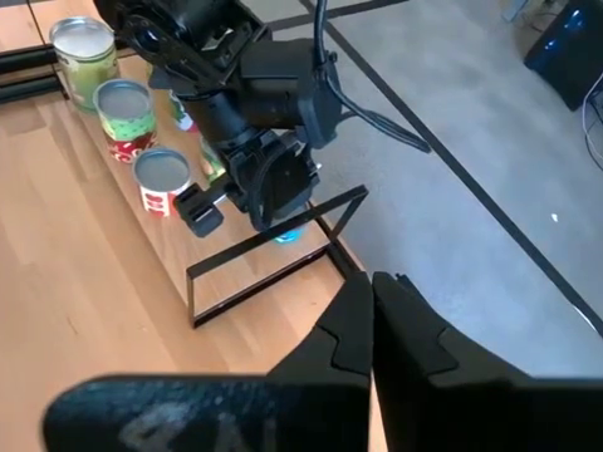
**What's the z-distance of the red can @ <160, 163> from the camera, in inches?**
18.9 inches

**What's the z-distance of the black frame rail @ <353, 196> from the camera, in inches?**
17.1 inches

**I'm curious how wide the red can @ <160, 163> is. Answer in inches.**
2.2 inches

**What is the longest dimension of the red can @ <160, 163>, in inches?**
3.2 inches

